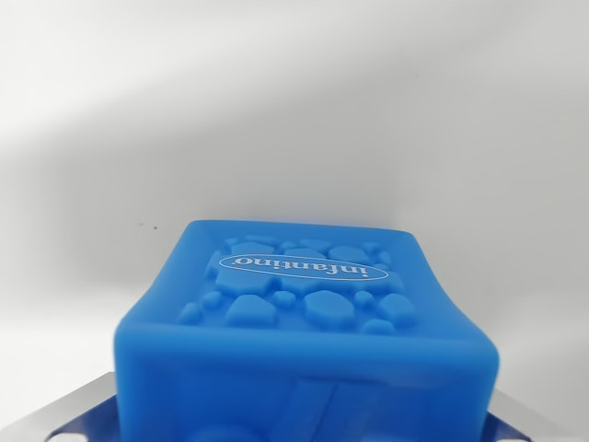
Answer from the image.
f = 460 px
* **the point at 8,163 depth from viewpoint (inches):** 4.5
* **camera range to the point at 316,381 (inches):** 2.8
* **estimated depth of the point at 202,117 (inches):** 4.3
